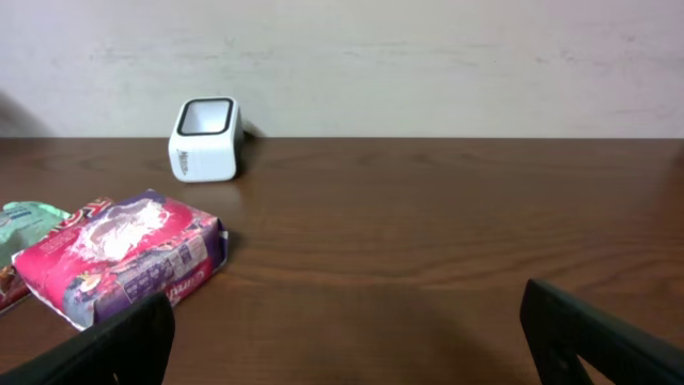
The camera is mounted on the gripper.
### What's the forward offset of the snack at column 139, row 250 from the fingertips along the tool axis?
About 16.1 cm along the axis.

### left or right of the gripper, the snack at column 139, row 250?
That's left.

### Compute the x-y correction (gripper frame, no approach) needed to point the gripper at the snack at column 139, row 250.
It's 16.3 cm left and 8.9 cm down in the gripper's frame.

